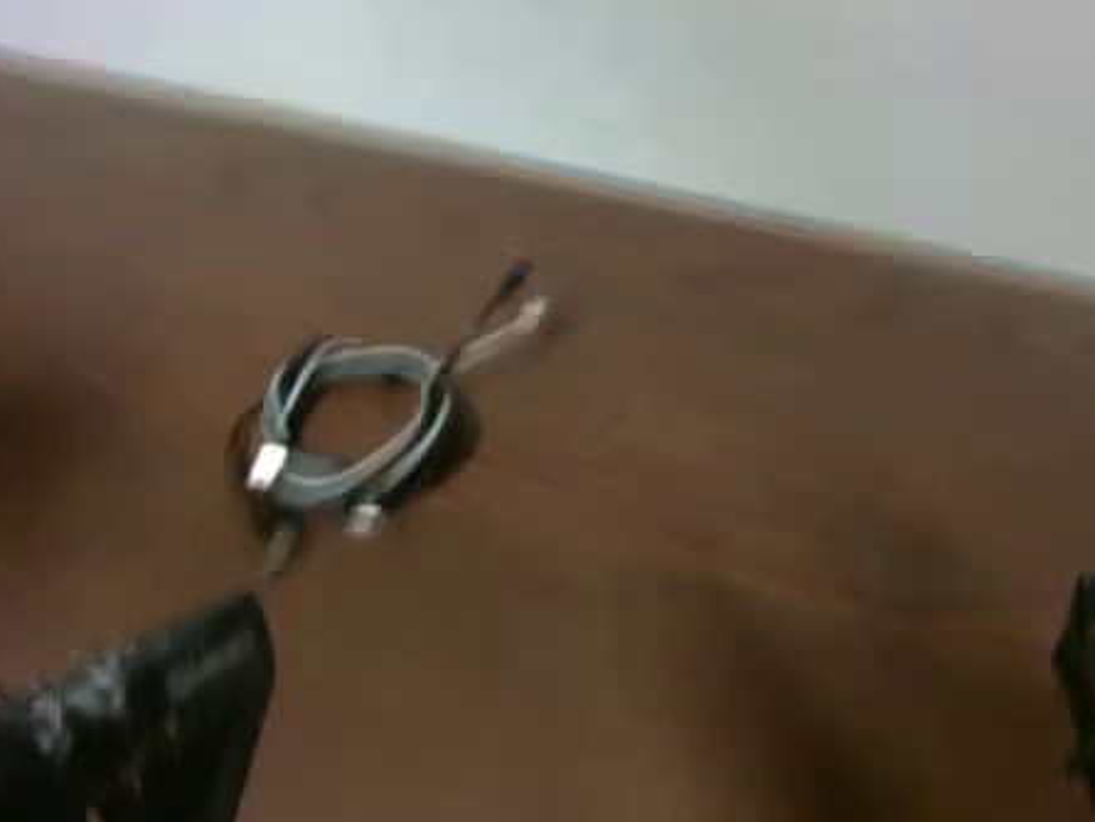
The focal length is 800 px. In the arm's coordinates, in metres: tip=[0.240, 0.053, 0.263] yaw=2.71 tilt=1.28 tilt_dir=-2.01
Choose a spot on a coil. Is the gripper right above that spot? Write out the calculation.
Coil: pixel (350, 372)
Where the gripper would land: below the picture
Offset right in the picture ≈ -0.181 m
Offset up in the picture ≈ 0.326 m
Picture right, in the arm's axes = (cos(yaw), sin(yaw)) = (cos(2.71), sin(2.71)) = (-0.908, 0.418)
Picture up, in the arm's axes = (-sin(yaw), cos(yaw)) = (-0.418, -0.908)
Move = offset right · picture right + offset up · picture up = -0.181 · (-0.908, 0.418) + 0.326 · (-0.418, -0.908) = (0.028, -0.372) m
Target = tip + move = (0.240, 0.053) + (0.028, -0.372) = (0.268, -0.319) m
Length of the move = √(0.028² + (-0.372)²) = 0.373 m
Lined up (within 0.02 m)? 0.373 ≥ 0.02, so no
